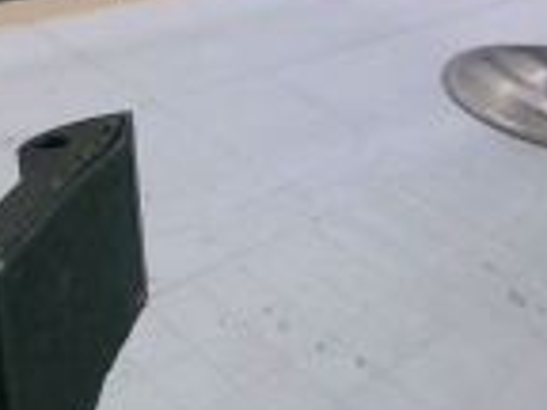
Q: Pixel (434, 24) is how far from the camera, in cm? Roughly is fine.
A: 56 centimetres.
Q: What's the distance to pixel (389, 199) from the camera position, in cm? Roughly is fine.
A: 37 centimetres.
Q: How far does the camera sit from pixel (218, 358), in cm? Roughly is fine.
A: 28 centimetres.
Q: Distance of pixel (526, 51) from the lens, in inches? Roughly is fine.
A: 20 inches.
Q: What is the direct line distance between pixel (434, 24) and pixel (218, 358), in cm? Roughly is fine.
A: 36 centimetres.
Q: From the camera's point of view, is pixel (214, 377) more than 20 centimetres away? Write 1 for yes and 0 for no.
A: 1
